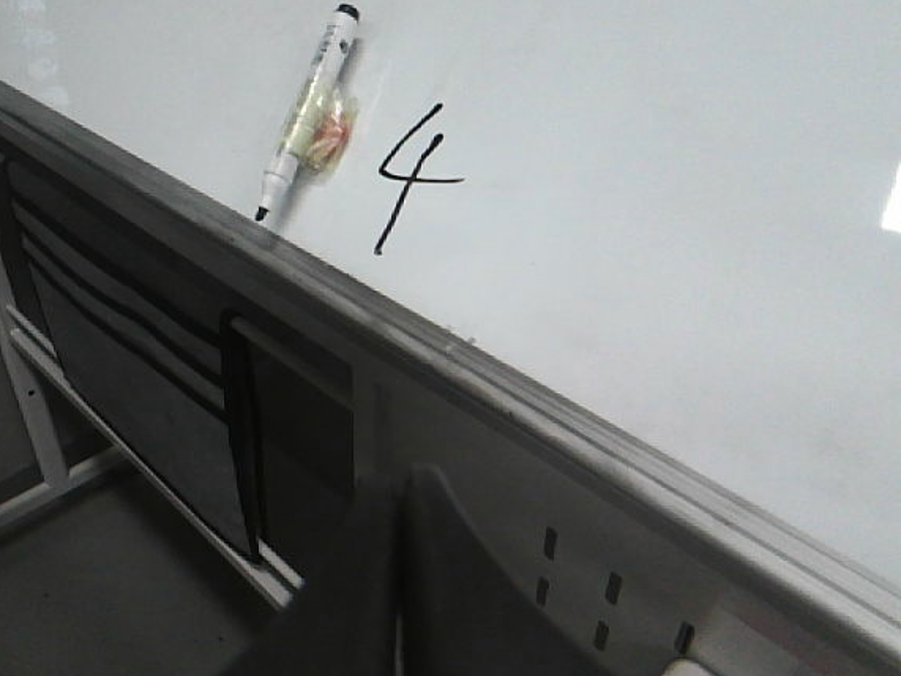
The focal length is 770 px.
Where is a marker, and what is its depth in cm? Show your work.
Position in the image: (303, 122)
Endpoints: (261, 220), (352, 7)
Apparent size = sqrt((352 - 261)^2 + (220 - 7)^2) = 232 px
Real size ≈ 12.8 cm
Distance from the camera = focal length * real size / apparent size = 770 * 12.8 / 232 = 42.5 cm
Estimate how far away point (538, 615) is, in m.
0.076
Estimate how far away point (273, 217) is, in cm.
42.9
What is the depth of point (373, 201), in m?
0.403
